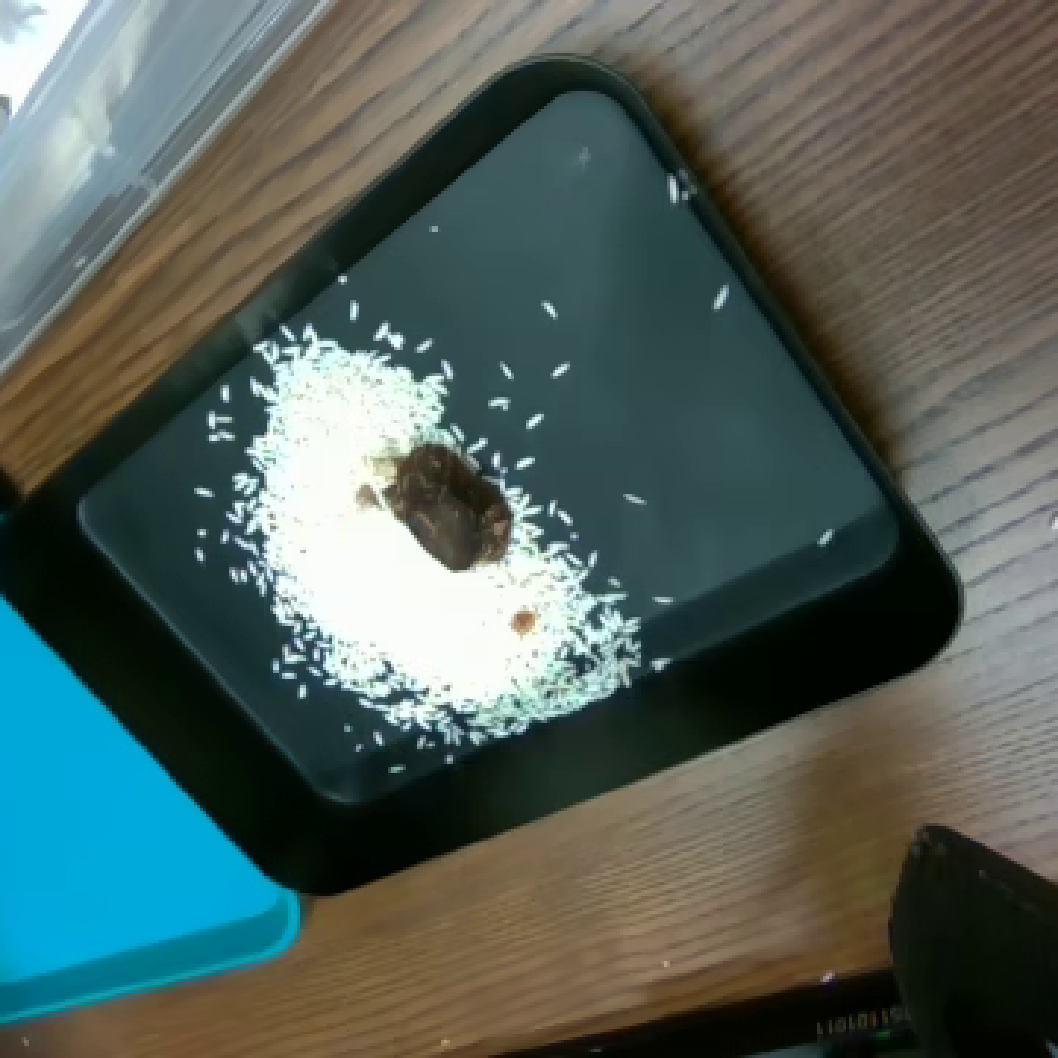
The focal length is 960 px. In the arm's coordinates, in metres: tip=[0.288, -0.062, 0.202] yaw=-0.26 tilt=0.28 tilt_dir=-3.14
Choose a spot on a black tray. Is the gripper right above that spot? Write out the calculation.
Black tray: at (542, 207)
Spot straight below the gripper: (632, 312)
Offset right in the picture ~ -0.028 m
Offset up in the picture ~ 0.027 m
Picture right, in the arm's axes = (cos(yaw), sin(yaw)) = (cos(-0.26), sin(-0.26)) = (0.966, -0.257)
Picture up, in the arm's axes = (-sin(yaw), cos(yaw)) = (0.257, 0.966)
Move = offset right * picture right + offset up * picture up = -0.028 * (0.966, -0.257) + 0.027 * (0.257, 0.966) = (-0.020, 0.033) m
Target = tip + move = (0.288, -0.062) + (-0.020, 0.033) = (0.268, -0.029) m
Distance to move = sqrt((-0.020)**2 + 0.033**2) = 0.039 m
Lined up (within 0.02 m)? 0.039 >= 0.02, so no
